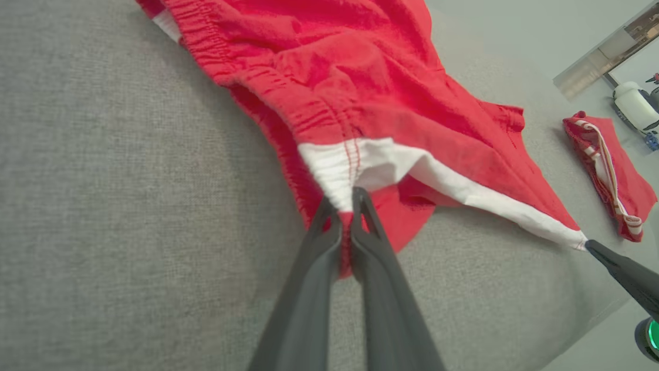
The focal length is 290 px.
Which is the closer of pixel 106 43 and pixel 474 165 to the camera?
pixel 106 43

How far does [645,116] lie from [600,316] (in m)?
3.35

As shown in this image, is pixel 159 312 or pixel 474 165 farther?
pixel 474 165

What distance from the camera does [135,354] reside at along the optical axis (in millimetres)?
107

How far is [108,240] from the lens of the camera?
115 millimetres

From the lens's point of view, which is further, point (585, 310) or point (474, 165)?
point (585, 310)

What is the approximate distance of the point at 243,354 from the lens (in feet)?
0.40

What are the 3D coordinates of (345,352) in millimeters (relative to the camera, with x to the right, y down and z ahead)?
(8, 84, 143)

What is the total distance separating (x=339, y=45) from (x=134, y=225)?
0.14m

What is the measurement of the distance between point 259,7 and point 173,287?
0.552ft

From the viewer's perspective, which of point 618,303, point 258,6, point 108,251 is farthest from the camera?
point 618,303

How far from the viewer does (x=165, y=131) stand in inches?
5.59

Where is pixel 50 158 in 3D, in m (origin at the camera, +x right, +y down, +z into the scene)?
(-0.117, -0.011, 0.116)

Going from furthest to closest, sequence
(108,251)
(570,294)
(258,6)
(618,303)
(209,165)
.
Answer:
(618,303) > (570,294) > (258,6) > (209,165) > (108,251)

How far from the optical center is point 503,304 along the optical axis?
0.21 m

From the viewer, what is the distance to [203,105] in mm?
157

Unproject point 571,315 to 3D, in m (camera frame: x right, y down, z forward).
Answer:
(0.221, 0.119, 0.250)

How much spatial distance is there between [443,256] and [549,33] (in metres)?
1.07

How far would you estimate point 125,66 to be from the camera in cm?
14.7

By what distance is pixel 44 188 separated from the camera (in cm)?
11.1

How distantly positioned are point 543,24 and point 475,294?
3.384 ft

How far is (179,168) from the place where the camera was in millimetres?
138

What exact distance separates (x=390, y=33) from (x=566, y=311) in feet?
0.95
